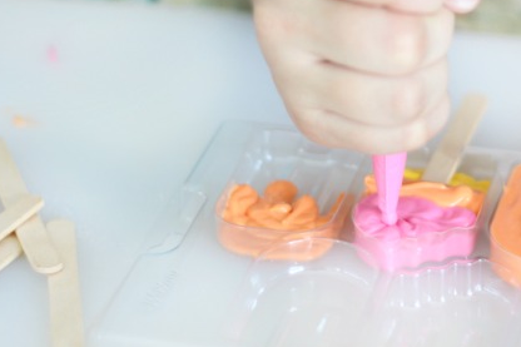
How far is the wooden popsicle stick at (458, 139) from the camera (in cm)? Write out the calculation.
Opposite edges: (478, 93), (435, 182)
True span ≈ 5.4 cm
Apparent span = sqrt((478 - 435)^2 + (182 - 93)^2) = 99 px
Focal length ≈ 1200 px
Depth = focal length * true span / apparent span = 1200 * 5.4 / 99 = 65.5 cm
